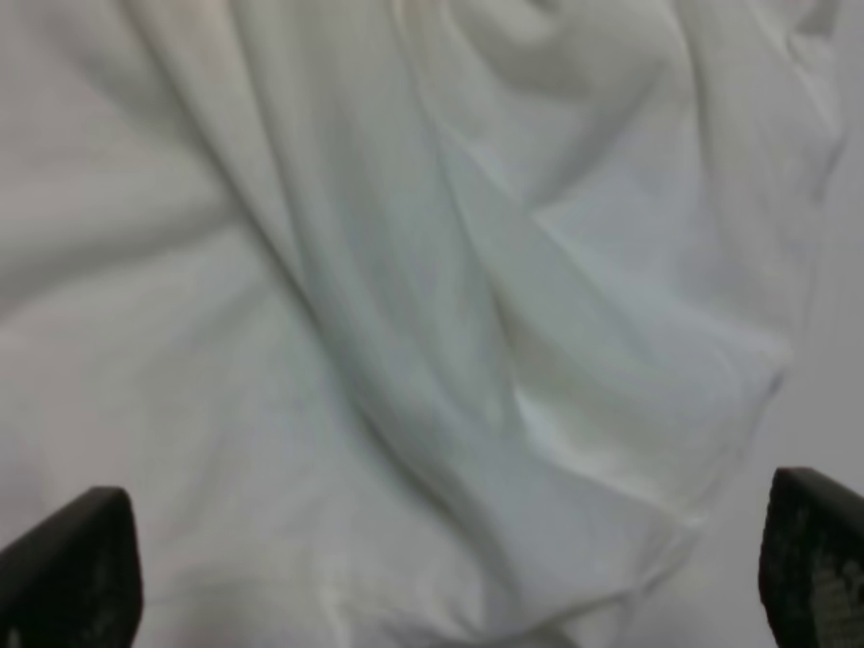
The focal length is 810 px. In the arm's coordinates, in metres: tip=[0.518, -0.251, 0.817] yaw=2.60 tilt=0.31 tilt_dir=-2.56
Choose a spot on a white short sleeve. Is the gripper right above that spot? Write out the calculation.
White short sleeve: at (407, 299)
Where the gripper would land: (423, 458)
Error right in the image ~ -0.002 m
Error up in the image ~ 0.031 m
Image right, in the arm's axes = (cos(yaw), sin(yaw)) = (cos(2.60), sin(2.60)) = (-0.857, 0.516)
Image up, in the arm's axes = (-sin(yaw), cos(yaw)) = (-0.516, -0.857)
Move = error right * image right + error up * image up = -0.002 * (-0.857, 0.516) + 0.031 * (-0.516, -0.857) = (-0.014, -0.028) m
Target = tip + move = (0.518, -0.251) + (-0.014, -0.028) = (0.504, -0.279) m
Length of the move = sqrt((-0.014)**2 + (-0.028)**2) = 0.031 m
Lined up (within 0.02 m)? 0.031 >= 0.02, so no
